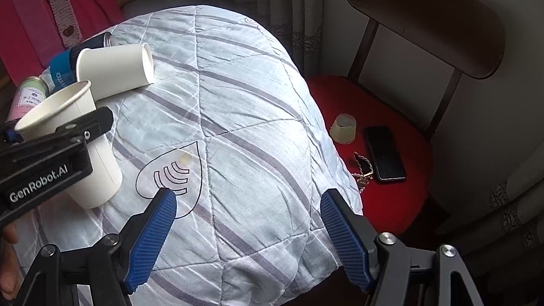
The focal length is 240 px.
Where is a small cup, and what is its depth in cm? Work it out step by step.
Pixel: (342, 132)
Edges: (341, 144), (344, 113)
Size in pixels = sqrt((344 - 341)^2 + (144 - 113)^2) = 31 px
True size: about 7.1 cm
Depth = focal length * true size / size in pixels = 240 * 7.1 / 31 = 55.0 cm
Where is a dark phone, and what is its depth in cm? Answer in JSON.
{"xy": [387, 163], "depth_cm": 45.3}
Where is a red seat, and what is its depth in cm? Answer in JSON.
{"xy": [391, 207], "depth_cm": 40.2}
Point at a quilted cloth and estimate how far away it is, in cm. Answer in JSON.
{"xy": [227, 128], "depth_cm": 21.3}
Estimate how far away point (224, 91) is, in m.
0.25
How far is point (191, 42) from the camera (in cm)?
32.6
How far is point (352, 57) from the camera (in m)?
0.74
